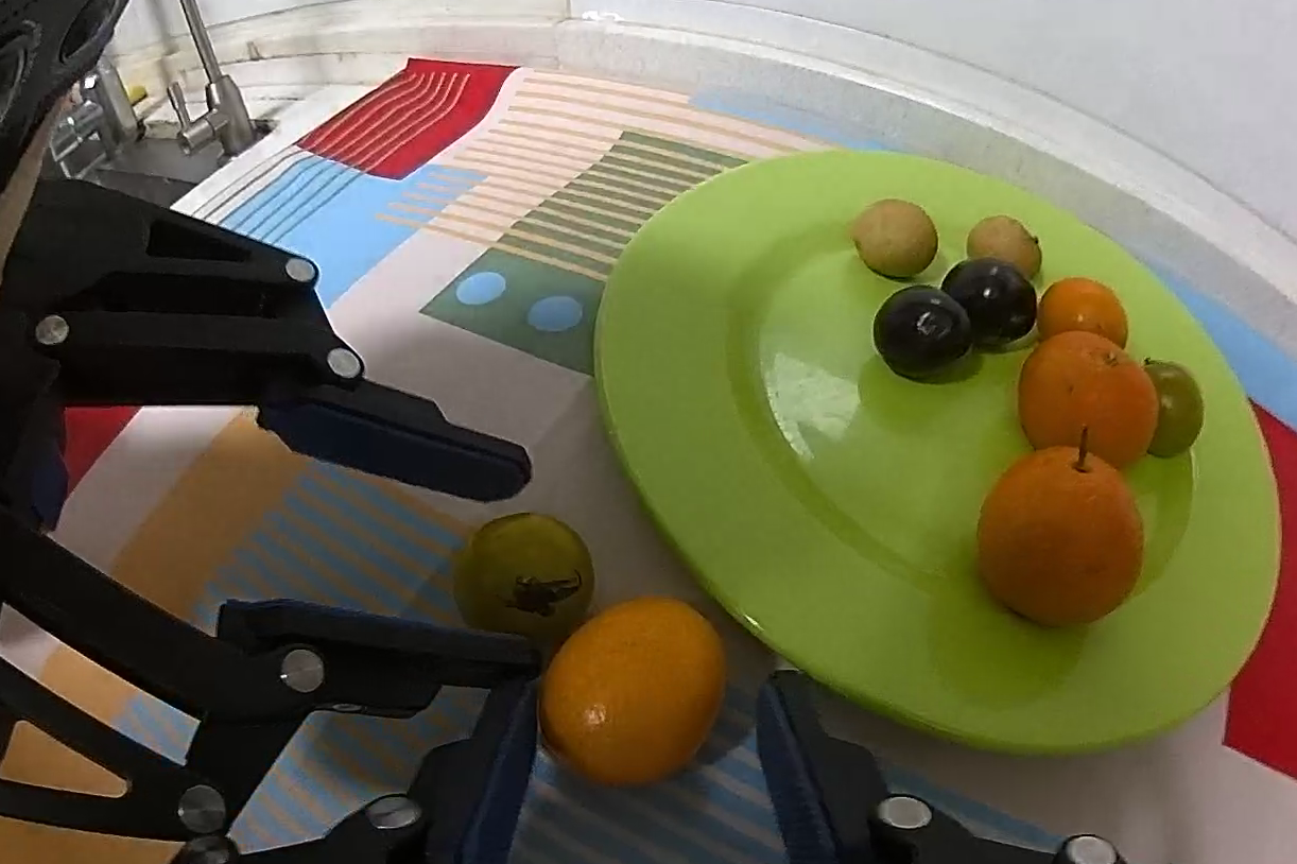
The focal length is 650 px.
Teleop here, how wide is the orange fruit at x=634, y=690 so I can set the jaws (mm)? 30
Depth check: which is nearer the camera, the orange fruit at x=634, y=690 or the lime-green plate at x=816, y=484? orange fruit
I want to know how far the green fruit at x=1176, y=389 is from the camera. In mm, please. 143
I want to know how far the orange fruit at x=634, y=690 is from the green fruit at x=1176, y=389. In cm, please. 17.6
